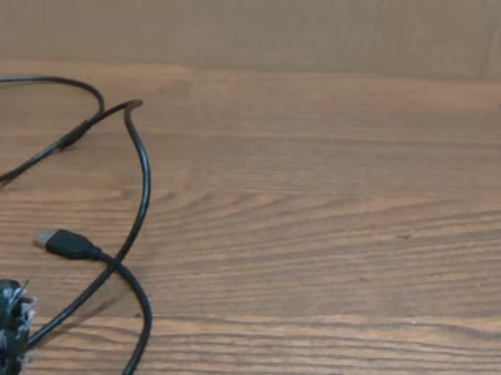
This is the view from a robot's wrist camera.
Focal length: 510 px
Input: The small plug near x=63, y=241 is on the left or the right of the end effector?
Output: Pretty sure it's left.
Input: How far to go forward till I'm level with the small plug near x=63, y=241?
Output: Estimated 19.6 cm.
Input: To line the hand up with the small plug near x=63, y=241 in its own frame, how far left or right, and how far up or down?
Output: It's 14.3 cm to the left and 13.9 cm down in the gripper's frame.
